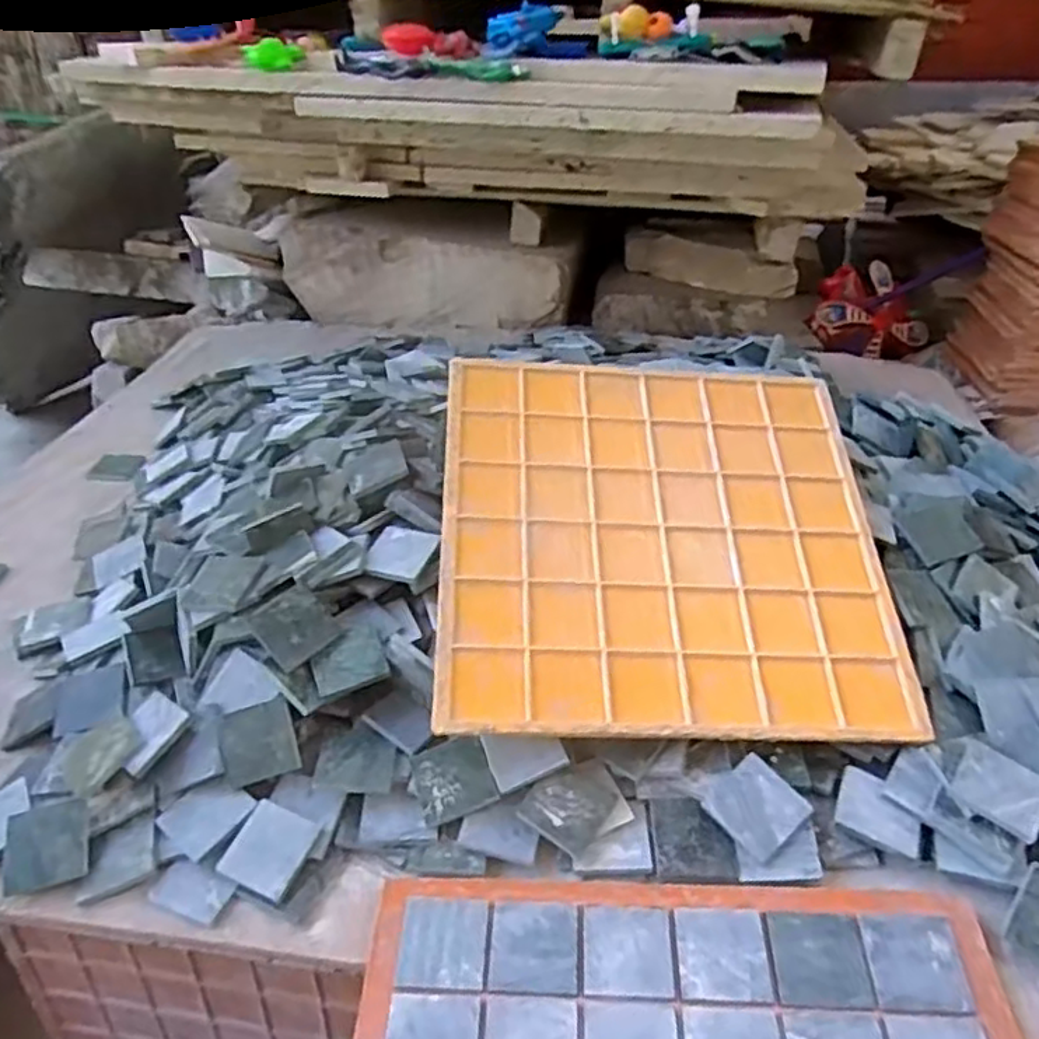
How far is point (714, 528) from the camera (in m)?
0.596
